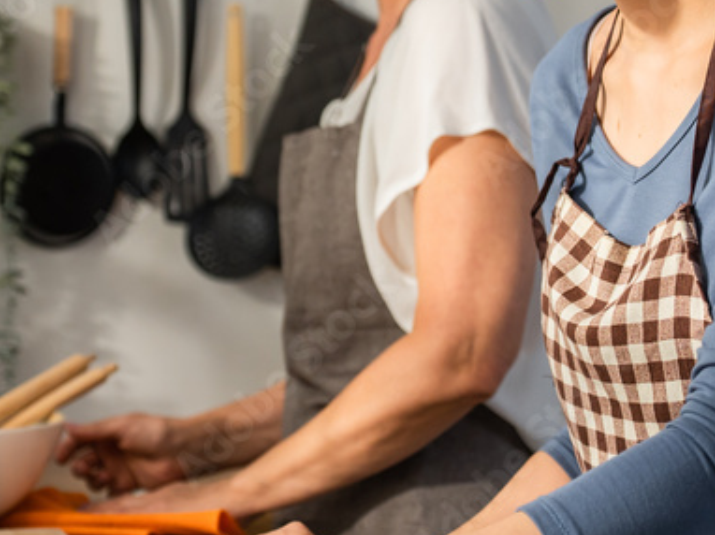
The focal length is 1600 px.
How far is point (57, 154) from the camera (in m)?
2.17
